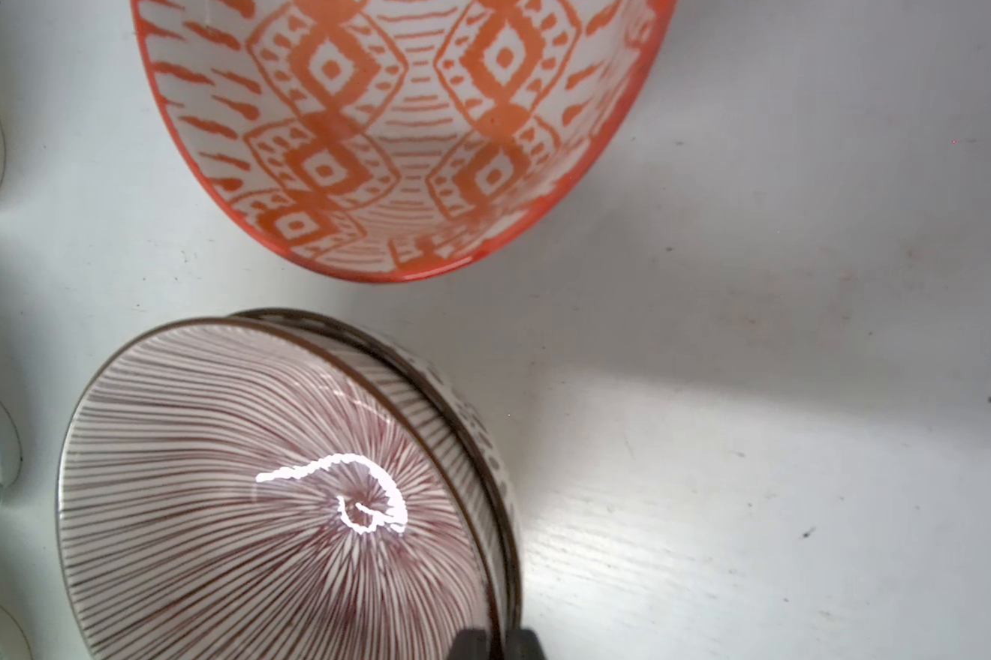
What translation, sideways and vertical only, points the jaws at the orange bowl at (397, 76)? [millimeters]
left: 25 mm and up: 93 mm
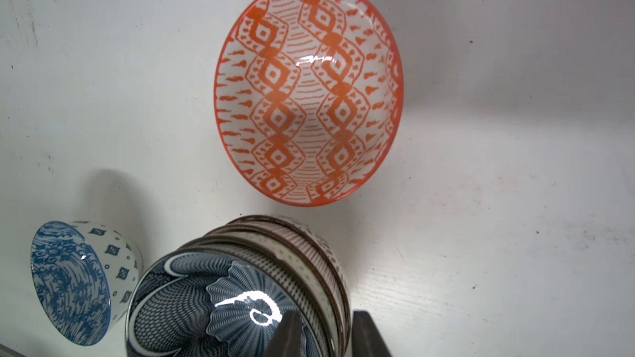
What translation, sideways and vertical only, points the jaws at the orange geometric bowl at (309, 77)? [millimeters]
left: 9 mm and up: 61 mm
